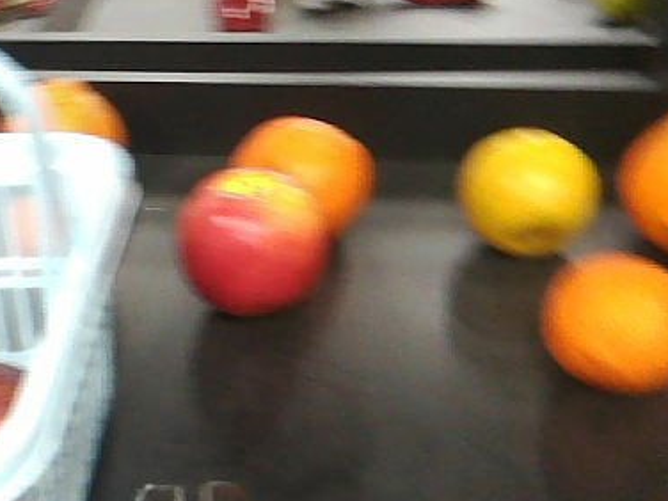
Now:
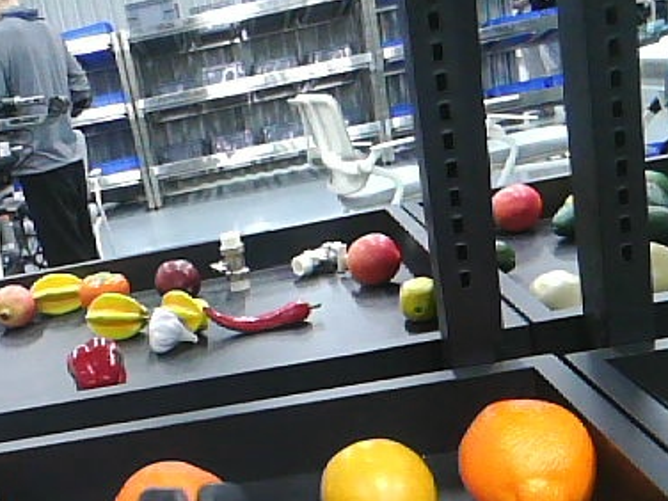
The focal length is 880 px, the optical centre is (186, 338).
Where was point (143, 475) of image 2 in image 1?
[279, 128]
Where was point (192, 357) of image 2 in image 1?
[350, 19]
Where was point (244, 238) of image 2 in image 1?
out of view
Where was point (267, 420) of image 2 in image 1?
[420, 94]
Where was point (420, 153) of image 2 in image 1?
out of view
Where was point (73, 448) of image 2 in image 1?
[207, 89]
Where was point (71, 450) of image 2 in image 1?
[204, 91]
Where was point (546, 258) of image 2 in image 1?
out of view
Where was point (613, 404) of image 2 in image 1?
out of view
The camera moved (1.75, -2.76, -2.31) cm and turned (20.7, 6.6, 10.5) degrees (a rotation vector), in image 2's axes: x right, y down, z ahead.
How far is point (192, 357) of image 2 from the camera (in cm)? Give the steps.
Match in image 1: (350, 19)
Lens distortion: small
With the camera's turn undone = (350, 19) rotated by (-20.7, -6.6, -10.5) degrees = (211, 337)
Parallax in y = 337 - 357 = -20 px
Pixels from centre = 337 - 338 = -1 px
Depth = (focal length * move down - pixels from centre * move ahead) / parallax = (880 * (-2.76) - (-1) * (-2.31)) / (-20) = (-2428.8 - 2.31) / (-20) = -2431.11 / (-20) = 121.6 cm
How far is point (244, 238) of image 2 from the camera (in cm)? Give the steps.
Match in image 1: out of view, so can't triangulate
Depth by eye ≈ 156.3 cm
